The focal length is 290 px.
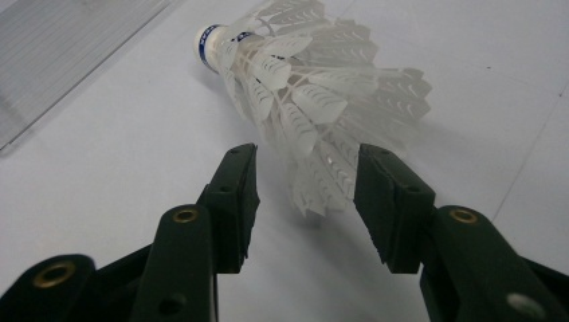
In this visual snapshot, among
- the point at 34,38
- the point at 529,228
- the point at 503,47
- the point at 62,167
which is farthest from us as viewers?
the point at 34,38

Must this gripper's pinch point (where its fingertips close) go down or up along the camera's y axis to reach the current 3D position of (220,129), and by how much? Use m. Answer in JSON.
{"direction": "up", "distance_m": 0.024}

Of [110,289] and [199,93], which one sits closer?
[110,289]

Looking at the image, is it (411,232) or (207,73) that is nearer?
(411,232)

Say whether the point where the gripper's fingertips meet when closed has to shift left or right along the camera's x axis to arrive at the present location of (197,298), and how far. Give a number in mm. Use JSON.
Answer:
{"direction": "left", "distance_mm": 23}

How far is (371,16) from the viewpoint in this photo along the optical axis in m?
0.177

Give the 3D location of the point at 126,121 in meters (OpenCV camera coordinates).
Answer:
(-0.097, -0.024, 0.179)

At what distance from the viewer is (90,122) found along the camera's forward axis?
0.185 metres

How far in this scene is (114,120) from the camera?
18.2 centimetres

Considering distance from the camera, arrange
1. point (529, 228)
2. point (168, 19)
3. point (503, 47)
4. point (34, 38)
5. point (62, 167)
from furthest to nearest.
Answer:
1. point (34, 38)
2. point (168, 19)
3. point (62, 167)
4. point (503, 47)
5. point (529, 228)

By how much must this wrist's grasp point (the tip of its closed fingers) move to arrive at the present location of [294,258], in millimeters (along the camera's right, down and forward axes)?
(-4, 35, 13)

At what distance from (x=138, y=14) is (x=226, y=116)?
13.2 centimetres

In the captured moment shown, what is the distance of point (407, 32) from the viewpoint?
0.547ft

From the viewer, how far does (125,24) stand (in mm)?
221

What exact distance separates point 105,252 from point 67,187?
52 mm

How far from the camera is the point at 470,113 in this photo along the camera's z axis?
138 mm

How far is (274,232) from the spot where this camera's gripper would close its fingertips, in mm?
35

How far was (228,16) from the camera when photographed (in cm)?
20.3

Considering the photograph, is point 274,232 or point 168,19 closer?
point 274,232

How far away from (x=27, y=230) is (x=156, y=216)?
7.8 cm

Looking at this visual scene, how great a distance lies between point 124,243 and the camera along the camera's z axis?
0.144m

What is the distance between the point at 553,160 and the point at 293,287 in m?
0.122

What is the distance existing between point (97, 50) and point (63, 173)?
0.328 feet

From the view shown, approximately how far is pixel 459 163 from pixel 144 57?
204 millimetres

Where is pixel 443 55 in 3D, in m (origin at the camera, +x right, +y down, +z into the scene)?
(0.085, -0.056, 0.155)

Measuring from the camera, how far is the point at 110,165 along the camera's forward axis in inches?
6.57

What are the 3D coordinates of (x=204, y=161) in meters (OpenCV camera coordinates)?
(-0.042, 0.000, 0.155)
